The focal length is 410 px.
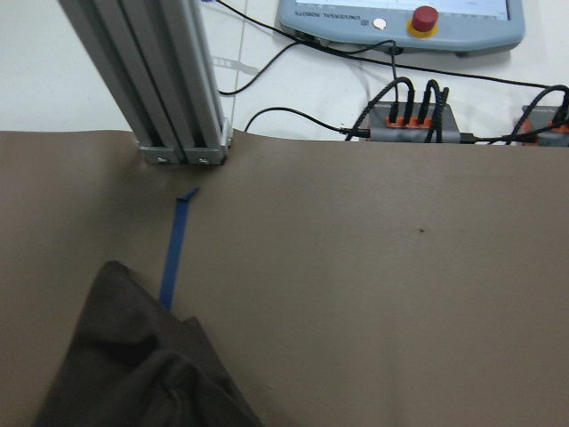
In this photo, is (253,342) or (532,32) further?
(532,32)

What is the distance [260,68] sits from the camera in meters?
0.516

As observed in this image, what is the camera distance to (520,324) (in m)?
0.285

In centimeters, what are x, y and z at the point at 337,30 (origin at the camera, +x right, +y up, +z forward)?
(6.3, 22.2, 50.3)

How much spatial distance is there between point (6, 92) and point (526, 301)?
596 mm

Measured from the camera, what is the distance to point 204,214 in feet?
1.049

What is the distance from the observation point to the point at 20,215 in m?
0.321

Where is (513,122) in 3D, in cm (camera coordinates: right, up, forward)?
(27.4, 10.8, 49.4)

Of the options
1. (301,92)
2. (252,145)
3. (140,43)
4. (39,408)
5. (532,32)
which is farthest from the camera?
(532,32)

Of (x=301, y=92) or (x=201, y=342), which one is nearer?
(x=201, y=342)

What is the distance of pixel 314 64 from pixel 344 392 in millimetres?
393

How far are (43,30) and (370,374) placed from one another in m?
0.585

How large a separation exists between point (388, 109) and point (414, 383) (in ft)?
0.883

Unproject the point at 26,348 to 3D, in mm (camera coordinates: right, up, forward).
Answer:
(-178, -93, 281)

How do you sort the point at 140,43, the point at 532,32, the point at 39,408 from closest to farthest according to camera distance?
the point at 140,43 → the point at 39,408 → the point at 532,32

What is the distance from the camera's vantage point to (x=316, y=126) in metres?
0.482

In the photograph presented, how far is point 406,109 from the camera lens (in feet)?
1.344

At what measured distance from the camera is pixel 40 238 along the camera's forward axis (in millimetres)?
313

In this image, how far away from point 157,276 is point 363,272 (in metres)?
0.150

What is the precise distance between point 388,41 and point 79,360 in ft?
1.522

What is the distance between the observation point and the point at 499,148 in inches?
13.48

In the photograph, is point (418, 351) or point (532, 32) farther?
point (532, 32)

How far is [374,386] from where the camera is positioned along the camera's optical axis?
0.269m
